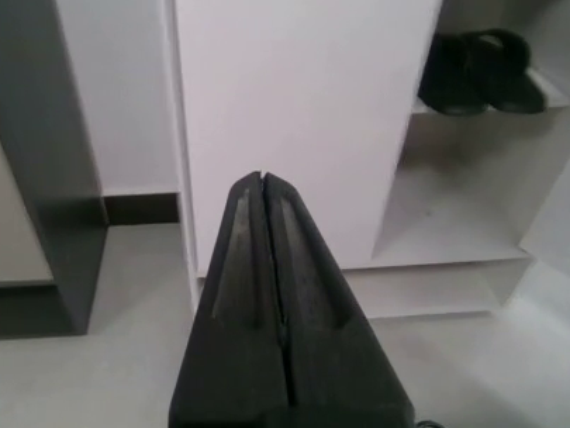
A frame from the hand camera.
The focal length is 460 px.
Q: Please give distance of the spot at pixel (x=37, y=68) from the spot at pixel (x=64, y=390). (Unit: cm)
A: 43.9cm
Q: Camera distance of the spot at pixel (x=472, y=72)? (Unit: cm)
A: 58.9cm
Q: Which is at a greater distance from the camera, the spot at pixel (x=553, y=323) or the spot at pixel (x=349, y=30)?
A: the spot at pixel (x=553, y=323)
